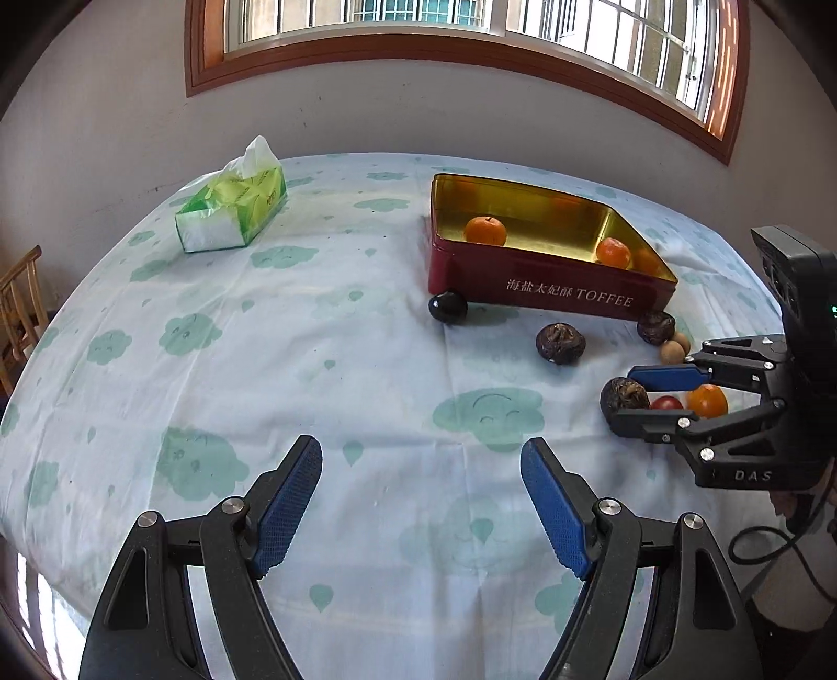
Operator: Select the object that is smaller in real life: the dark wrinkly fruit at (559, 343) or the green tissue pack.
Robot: the dark wrinkly fruit
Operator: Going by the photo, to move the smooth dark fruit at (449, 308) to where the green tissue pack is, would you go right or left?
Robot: left
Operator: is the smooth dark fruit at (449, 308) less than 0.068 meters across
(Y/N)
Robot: Y
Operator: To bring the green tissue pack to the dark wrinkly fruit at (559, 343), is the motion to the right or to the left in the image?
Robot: right
